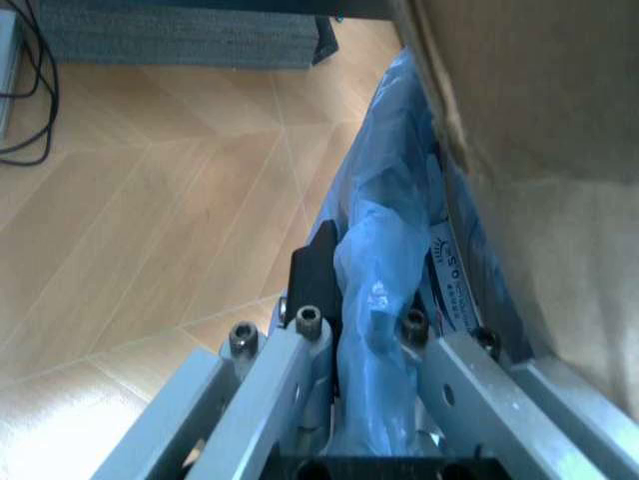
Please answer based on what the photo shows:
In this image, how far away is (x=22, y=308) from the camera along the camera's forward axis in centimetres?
65.3

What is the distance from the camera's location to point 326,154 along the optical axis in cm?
104.5

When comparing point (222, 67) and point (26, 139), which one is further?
point (222, 67)

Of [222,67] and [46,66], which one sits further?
[222,67]

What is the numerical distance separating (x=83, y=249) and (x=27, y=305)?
12.7 cm

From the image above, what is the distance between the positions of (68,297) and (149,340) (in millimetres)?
179

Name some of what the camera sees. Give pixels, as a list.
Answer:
- light blue bag (384, 201)

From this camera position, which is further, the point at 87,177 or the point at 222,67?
the point at 222,67

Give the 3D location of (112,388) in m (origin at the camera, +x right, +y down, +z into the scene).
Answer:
(-0.428, 0.231, 0.672)

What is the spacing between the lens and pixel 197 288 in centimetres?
79.2

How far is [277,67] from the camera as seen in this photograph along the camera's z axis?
1.06 meters

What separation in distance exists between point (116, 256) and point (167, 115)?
12.69 inches

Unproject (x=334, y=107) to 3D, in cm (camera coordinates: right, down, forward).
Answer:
(6.7, -34.7, 110.8)

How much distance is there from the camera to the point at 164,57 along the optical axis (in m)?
0.90

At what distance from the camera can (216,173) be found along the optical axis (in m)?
0.89

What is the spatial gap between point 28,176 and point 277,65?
2.290ft

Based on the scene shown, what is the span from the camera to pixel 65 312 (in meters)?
0.68

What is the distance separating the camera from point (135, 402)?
0.68 m
